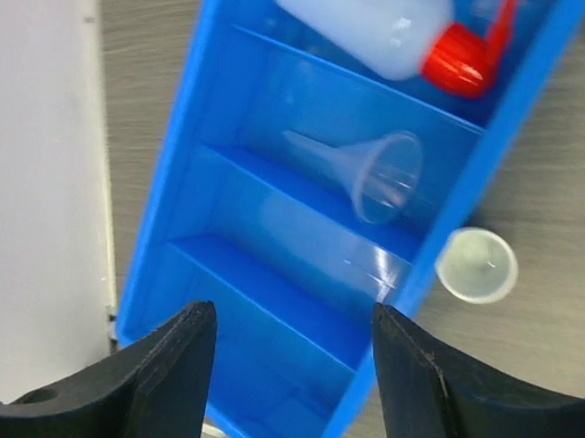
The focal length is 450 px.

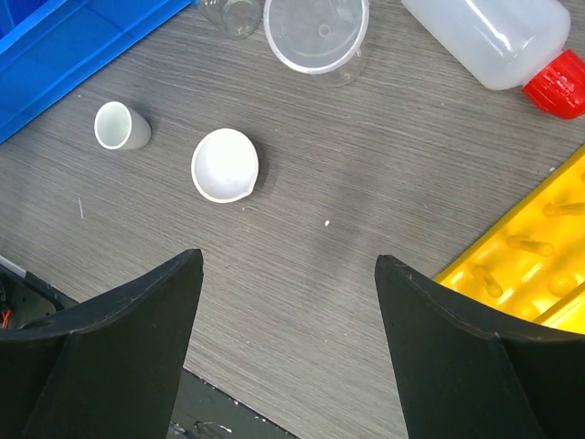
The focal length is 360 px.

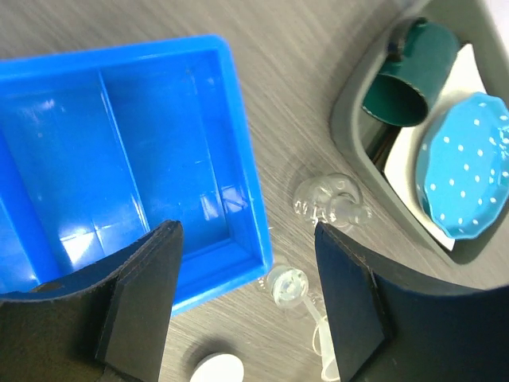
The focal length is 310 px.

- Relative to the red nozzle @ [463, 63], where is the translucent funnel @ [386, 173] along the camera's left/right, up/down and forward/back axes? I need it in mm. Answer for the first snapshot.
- Left 30 mm; down 49 mm; forward 65 mm
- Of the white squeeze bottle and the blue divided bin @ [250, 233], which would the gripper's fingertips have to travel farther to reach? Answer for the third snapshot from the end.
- The blue divided bin
